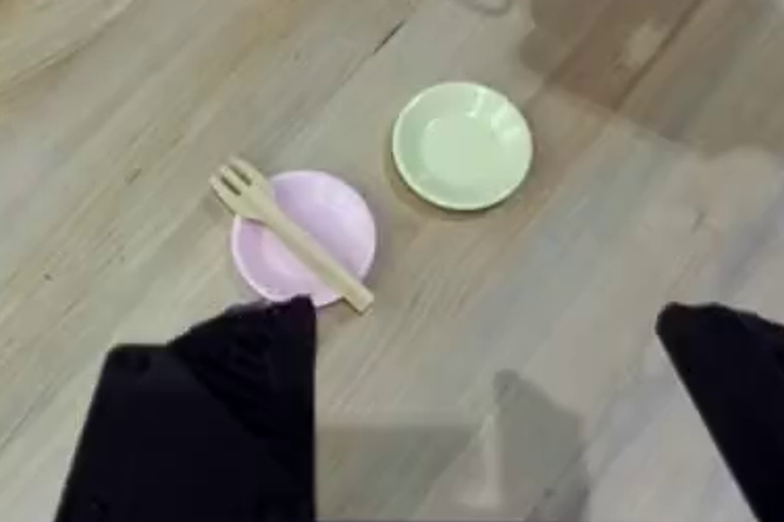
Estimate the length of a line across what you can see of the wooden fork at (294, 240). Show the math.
True size ≈ 11.4 cm
Edge pixels: (221, 167), (365, 311)
Apparent size = sqrt((365 - 221)^2 + (311 - 167)^2) = 204 px
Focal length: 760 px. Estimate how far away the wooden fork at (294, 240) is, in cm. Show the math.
Distance from the camera = focal length * true size / apparent size = 760 * 11.4 / 204 = 42.5 cm
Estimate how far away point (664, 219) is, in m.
0.432
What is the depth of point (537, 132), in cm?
44.6
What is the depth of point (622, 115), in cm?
45.0
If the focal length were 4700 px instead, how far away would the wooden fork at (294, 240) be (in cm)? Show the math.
Distance from the camera = focal length * true size / apparent size = 4700 * 11.4 / 204 = 262.6 cm
